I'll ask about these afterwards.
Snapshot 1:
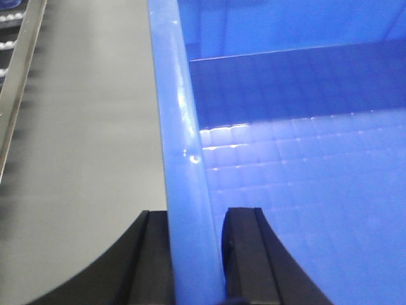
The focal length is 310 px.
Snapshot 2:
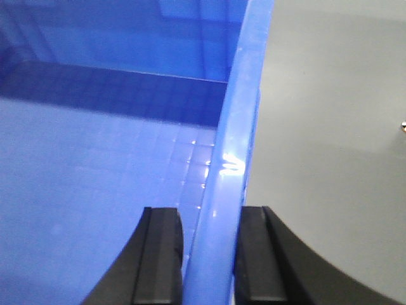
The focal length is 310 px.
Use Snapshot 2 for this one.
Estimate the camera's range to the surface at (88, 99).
Approximately 35.1 cm.

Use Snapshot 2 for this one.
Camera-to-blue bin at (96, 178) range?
I'd say 29.4 cm.

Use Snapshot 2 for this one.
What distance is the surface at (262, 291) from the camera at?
It's about 7.9 cm away.

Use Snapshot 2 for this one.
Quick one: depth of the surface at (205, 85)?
The surface at (205, 85) sits about 36.7 cm away.

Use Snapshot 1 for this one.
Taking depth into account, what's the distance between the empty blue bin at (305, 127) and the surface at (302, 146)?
Roughly 2.5 cm.

